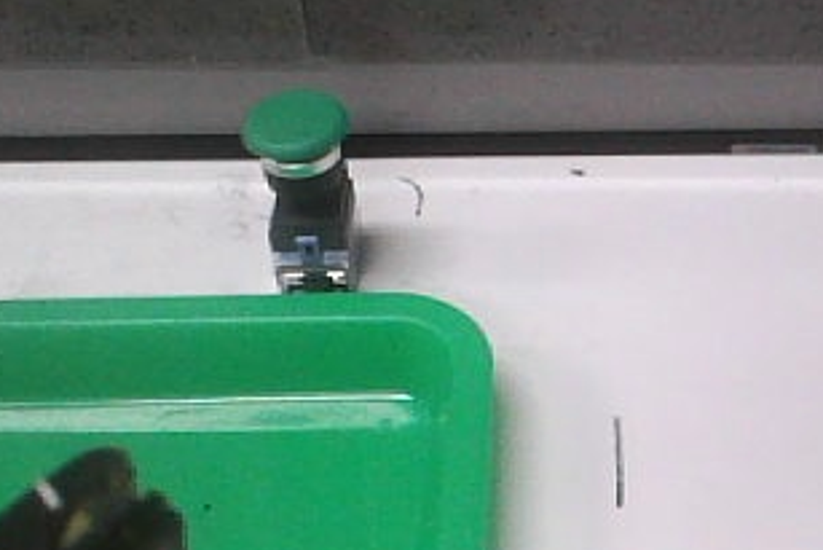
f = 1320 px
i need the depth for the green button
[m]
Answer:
0.479 m
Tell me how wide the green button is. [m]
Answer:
0.037 m
